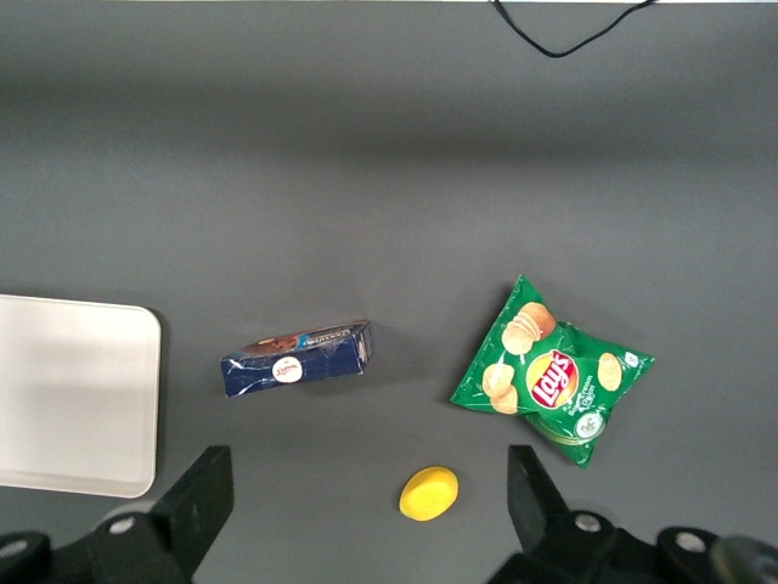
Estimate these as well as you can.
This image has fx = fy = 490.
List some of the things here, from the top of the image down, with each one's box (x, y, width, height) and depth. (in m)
- green chip bag: [451, 276, 203, 191], 0.556 m
- blue cookie box: [221, 320, 151, 77], 0.474 m
- yellow lemon: [399, 466, 59, 55], 0.592 m

